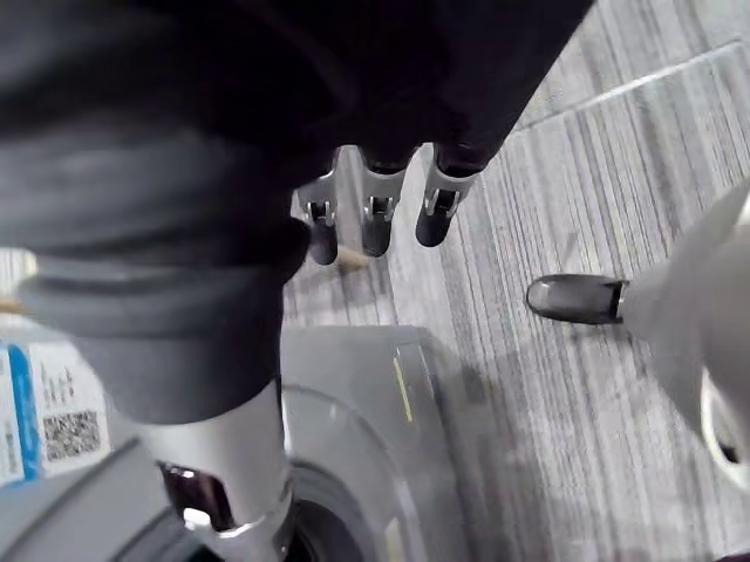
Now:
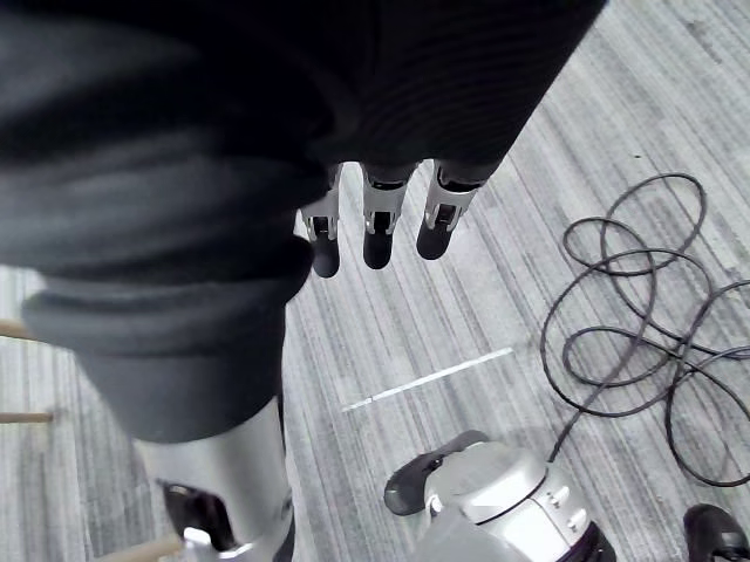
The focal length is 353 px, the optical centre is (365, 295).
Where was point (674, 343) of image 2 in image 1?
out of view
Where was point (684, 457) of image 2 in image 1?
out of view
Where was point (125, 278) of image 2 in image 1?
on the gripper
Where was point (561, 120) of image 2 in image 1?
out of view
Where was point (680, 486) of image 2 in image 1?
out of view
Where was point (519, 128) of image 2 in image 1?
on the gripper
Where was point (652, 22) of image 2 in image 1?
out of view
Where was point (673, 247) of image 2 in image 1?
out of view
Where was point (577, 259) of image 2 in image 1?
out of view
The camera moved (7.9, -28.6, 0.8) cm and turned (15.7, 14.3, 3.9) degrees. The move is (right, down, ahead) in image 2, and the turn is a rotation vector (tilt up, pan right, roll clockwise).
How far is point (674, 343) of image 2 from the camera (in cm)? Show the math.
Same point in image 1: out of view, so can't triangulate
Estimated depth ≈ 52.1 cm
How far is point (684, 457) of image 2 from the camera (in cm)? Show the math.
Same point in image 1: out of view, so can't triangulate
Estimated depth ≈ 49.1 cm
